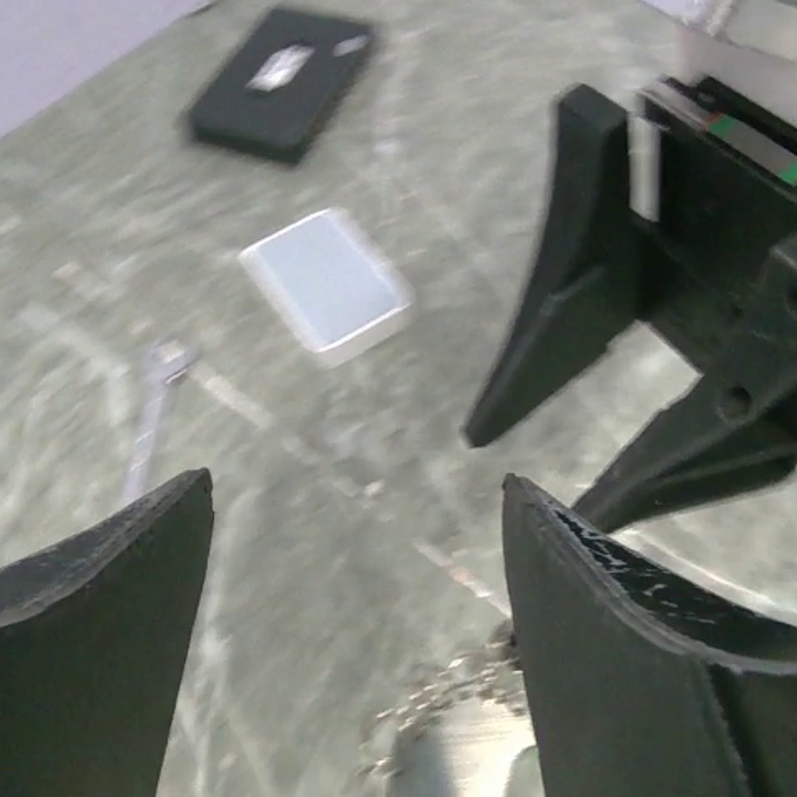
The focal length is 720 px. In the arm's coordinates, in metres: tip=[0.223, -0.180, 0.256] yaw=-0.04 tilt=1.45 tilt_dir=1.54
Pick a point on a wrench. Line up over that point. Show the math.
Wrench: pixel (168, 357)
Spot straight below the gripper: (408, 700)
Gap right in the picture: about -0.152 m
Gap up in the picture: about 0.208 m
Picture right, in the arm's axes = (cos(yaw), sin(yaw)) = (cos(-0.04), sin(-0.04)) = (0.999, -0.040)
Picture up, in the arm's axes = (-sin(yaw), cos(yaw)) = (0.040, 0.999)
Move = gap right * picture right + gap up * picture up = -0.152 * (0.999, -0.040) + 0.208 * (0.040, 0.999) = (-0.144, 0.214) m
Goal = tip + move = (0.223, -0.180) + (-0.144, 0.214) = (0.079, 0.034) m
Length of the move = sqrt((-0.144)^2 + 0.214^2) = 0.258 m
Lined up already (within 0.02 m)? 0.258 >= 0.02, so no
